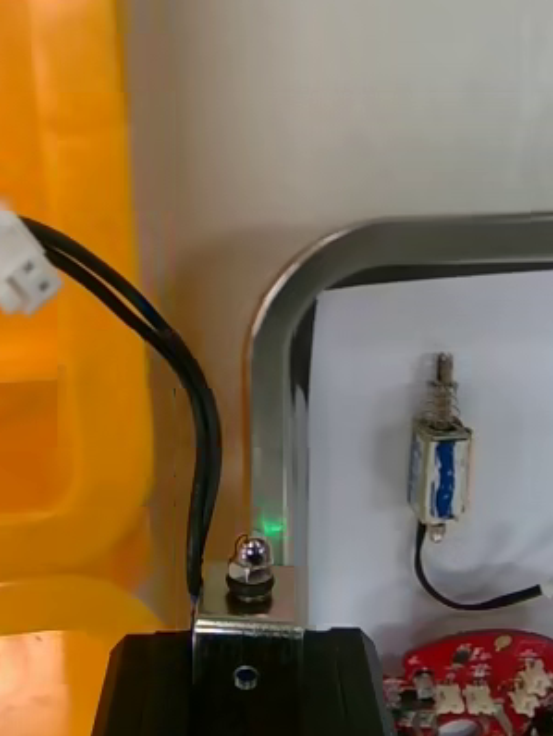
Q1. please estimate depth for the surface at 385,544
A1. The depth is 24.9 cm.

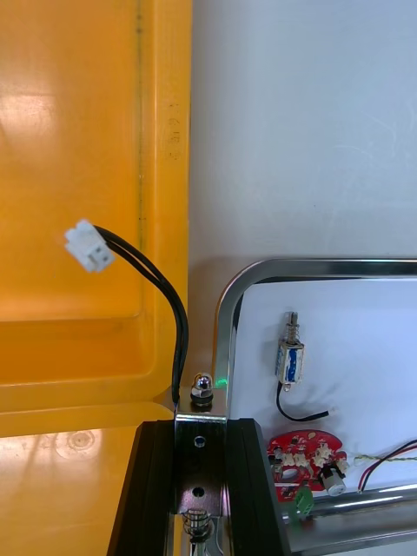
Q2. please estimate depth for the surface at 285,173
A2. The depth is 22.9 cm.

